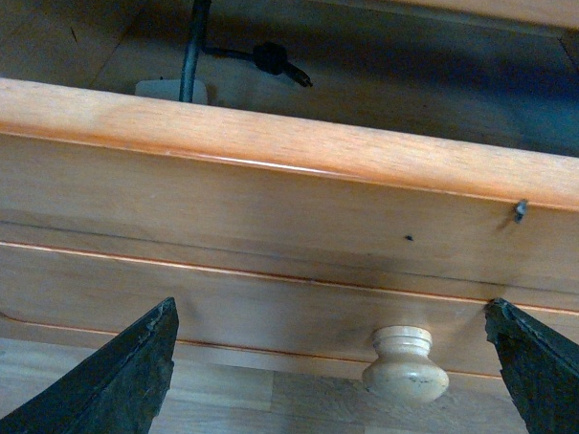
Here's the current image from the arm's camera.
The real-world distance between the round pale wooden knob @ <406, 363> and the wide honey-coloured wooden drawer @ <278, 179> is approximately 2.5 inches.
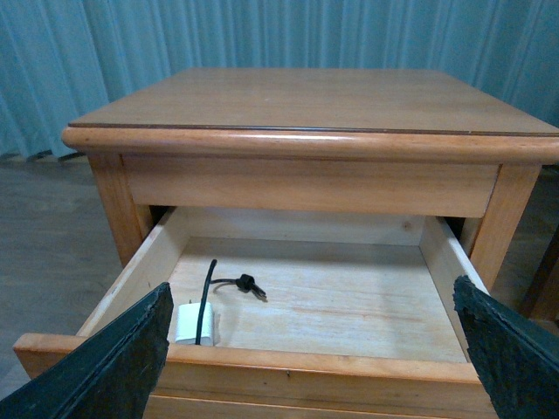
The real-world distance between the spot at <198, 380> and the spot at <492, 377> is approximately 7.7 inches.
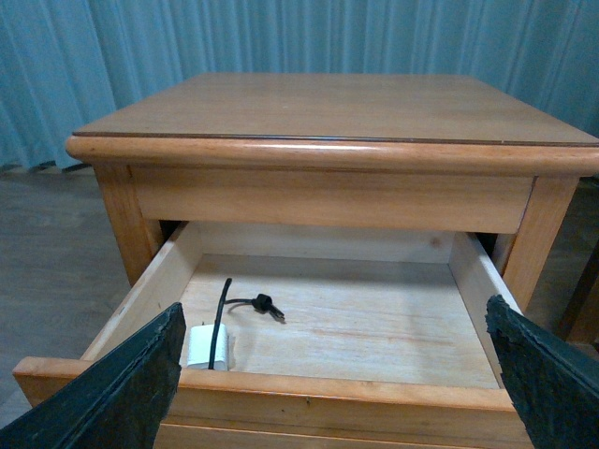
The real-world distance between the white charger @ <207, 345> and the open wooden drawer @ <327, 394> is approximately 6.5 inches.
